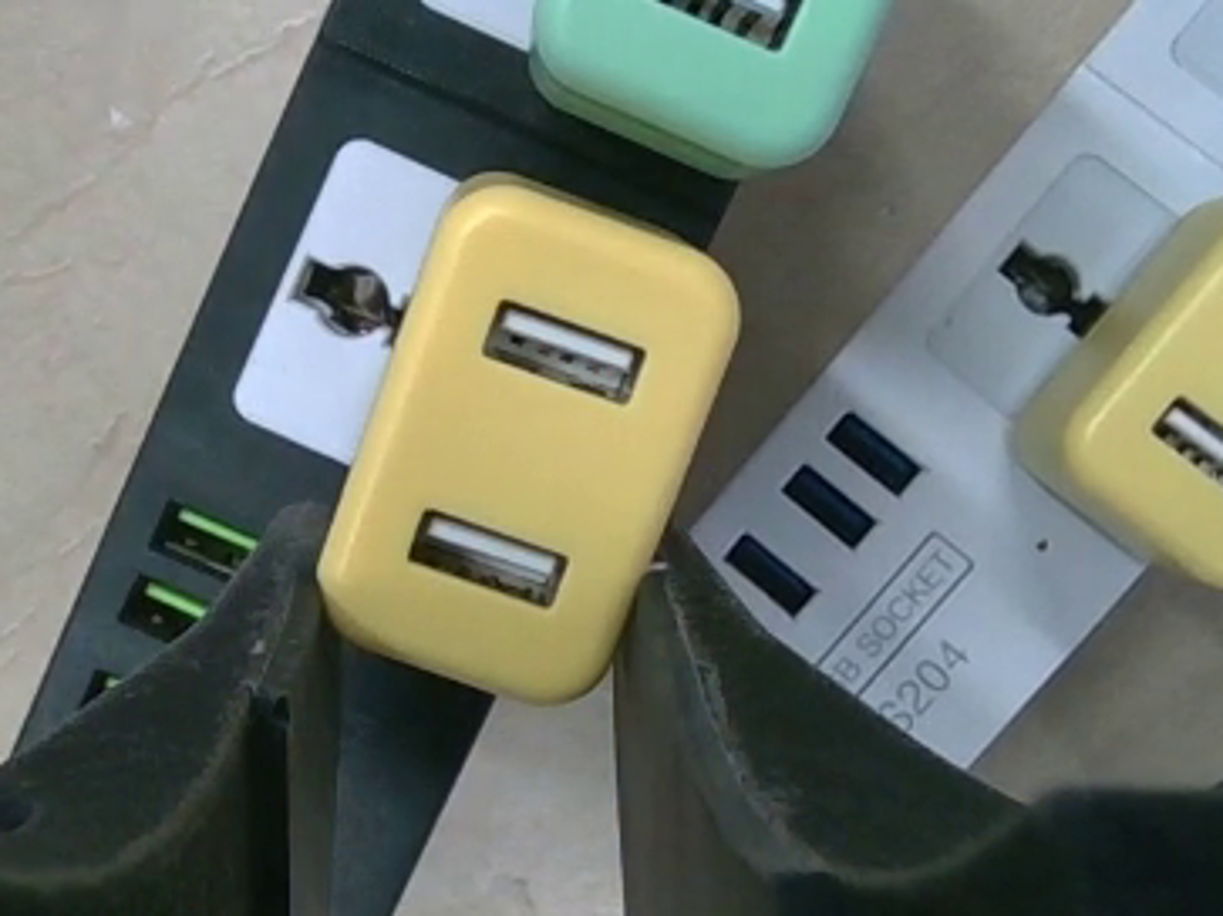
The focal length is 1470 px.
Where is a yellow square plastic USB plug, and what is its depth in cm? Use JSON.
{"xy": [557, 372], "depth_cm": 11.8}
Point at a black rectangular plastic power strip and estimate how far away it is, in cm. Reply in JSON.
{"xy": [405, 85], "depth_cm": 15.7}
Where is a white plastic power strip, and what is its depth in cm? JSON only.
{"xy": [982, 580], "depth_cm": 19.5}
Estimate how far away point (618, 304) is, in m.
0.12
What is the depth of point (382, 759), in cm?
16.4
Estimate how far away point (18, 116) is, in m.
0.26
